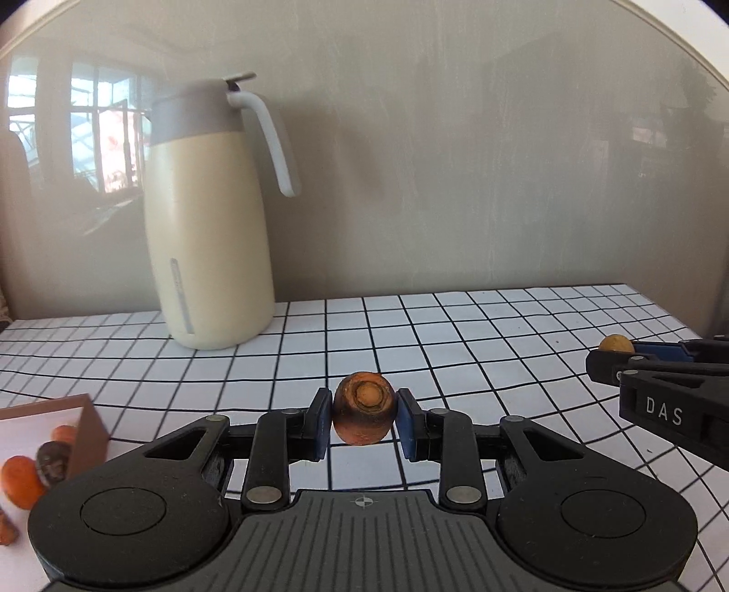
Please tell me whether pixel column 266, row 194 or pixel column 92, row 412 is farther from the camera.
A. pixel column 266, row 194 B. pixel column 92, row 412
A
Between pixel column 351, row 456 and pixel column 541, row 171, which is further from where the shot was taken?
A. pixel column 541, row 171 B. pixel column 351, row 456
A
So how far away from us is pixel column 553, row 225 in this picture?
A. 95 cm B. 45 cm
B
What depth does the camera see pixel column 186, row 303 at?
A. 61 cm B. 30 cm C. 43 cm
B
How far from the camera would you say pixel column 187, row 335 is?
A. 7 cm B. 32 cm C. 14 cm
B
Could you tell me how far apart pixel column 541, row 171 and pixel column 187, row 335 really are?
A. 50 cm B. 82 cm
A
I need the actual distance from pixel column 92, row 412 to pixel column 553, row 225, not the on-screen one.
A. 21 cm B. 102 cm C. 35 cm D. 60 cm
D
